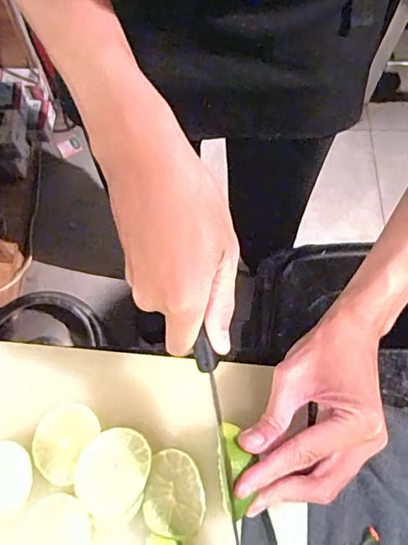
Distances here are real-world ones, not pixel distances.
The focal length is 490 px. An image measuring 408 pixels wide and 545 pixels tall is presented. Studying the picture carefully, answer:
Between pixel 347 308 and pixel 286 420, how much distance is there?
0.294 feet

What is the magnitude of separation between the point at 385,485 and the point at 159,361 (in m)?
0.189

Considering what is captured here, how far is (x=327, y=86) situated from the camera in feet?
1.887

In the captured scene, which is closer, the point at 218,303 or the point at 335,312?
the point at 218,303

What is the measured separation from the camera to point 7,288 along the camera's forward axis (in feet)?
3.652

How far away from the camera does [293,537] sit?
0.338 m

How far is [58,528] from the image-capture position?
33.1cm

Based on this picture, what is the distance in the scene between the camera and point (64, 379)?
372 mm

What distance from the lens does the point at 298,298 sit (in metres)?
0.582

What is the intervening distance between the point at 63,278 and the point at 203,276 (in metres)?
0.981

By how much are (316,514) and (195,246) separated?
0.710 feet

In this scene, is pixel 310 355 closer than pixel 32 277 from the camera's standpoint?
Yes

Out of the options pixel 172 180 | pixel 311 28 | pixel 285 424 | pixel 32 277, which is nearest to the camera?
pixel 172 180

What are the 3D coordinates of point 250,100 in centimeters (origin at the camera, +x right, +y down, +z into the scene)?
(5.4, -20.1, 56.5)

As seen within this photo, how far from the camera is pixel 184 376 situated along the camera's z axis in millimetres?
380

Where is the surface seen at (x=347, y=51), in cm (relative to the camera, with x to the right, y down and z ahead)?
(16.0, -24.6, 53.8)

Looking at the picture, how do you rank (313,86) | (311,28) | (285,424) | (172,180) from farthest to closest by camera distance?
(313,86), (311,28), (285,424), (172,180)

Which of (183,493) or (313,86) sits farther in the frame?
(313,86)

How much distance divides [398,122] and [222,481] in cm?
132.3

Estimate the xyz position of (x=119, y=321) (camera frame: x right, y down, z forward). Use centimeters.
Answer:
(-19.9, 11.7, 116.1)

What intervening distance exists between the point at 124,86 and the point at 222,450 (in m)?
0.251

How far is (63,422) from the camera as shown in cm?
35.3

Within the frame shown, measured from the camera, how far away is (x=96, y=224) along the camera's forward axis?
128.0cm
